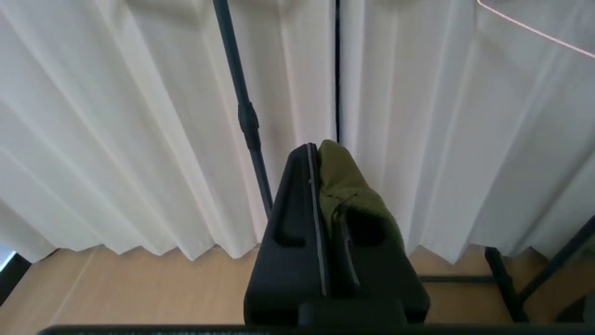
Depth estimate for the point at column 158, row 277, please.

The point at column 158, row 277 lies at roughly 49.3 in from the camera.

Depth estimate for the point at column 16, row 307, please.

The point at column 16, row 307 lies at roughly 49.2 in from the camera.

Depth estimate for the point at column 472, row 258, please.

The point at column 472, row 258 lies at roughly 45.2 in from the camera.

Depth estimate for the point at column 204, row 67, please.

The point at column 204, row 67 lies at roughly 26.7 in from the camera.

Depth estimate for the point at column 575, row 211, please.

The point at column 575, row 211 lies at roughly 36.0 in from the camera.

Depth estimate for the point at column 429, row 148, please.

The point at column 429, row 148 lies at roughly 30.7 in from the camera.

